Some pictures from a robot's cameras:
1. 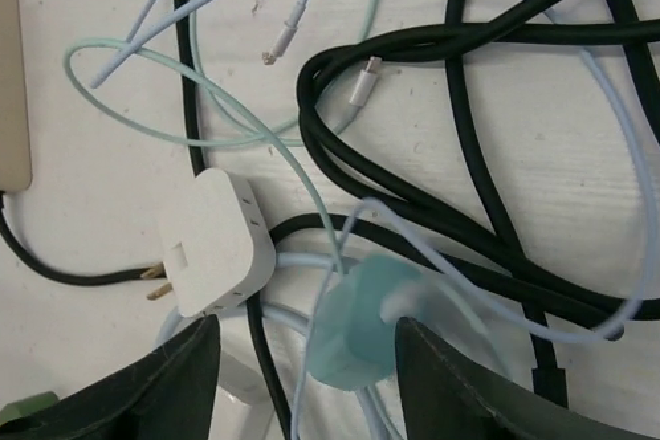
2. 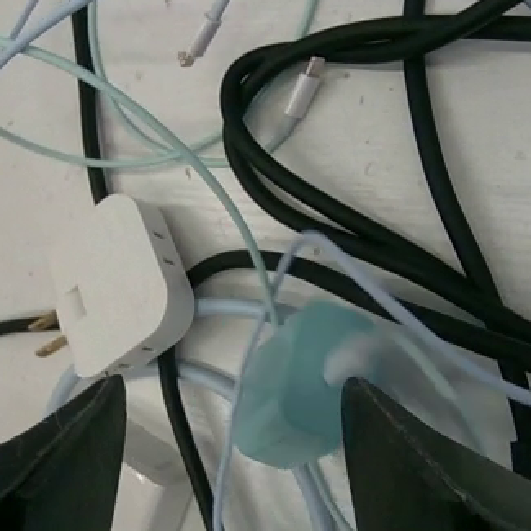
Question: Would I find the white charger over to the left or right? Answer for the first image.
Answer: left

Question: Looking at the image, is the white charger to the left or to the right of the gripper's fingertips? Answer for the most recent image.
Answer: left

